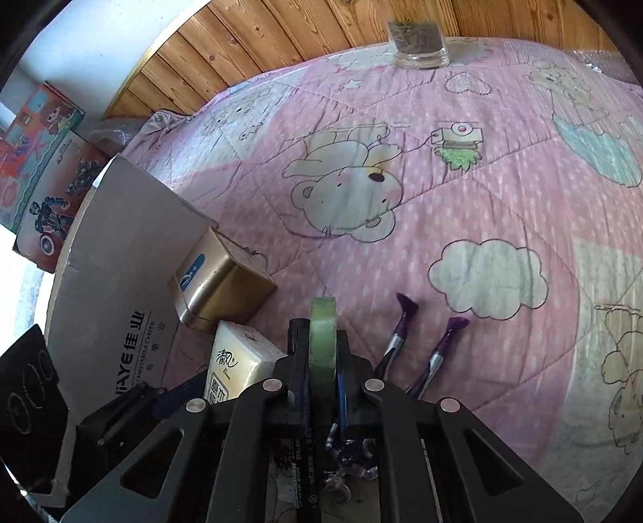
Depth of the surface at (488, 208) from the viewer (m)? Just the number.
0.117
depth check: the green tape roll @ (322, 338) vs the pink quilt @ (462, 181), which is farther
pink quilt
how far away is the surface at (205, 460) from the camera in this shot
I need it in m. Just the number.
0.052
Give the depth of the surface at (314, 295) relative to the camera. I need it in m. Just the number.
0.147
